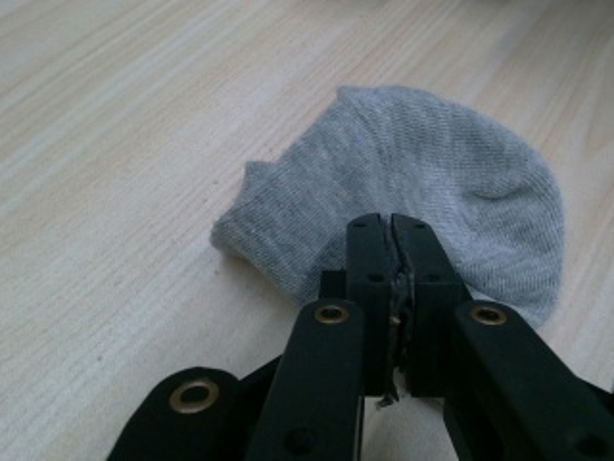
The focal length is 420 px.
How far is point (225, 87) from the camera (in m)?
0.14
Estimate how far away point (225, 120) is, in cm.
13.4
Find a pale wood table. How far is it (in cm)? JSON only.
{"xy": [89, 123], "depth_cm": 12.9}
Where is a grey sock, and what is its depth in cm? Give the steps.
Pixel: (425, 181)
Opposite edges: (242, 183), (562, 217)
Apparent span = √((562 − 242)² + (217 − 183)²) = 322 px
Real span ≈ 8.1 cm
Depth = focal length × real span / apparent span = 420 × 8.1 / 322 = 10.6 cm
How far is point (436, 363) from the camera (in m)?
0.08
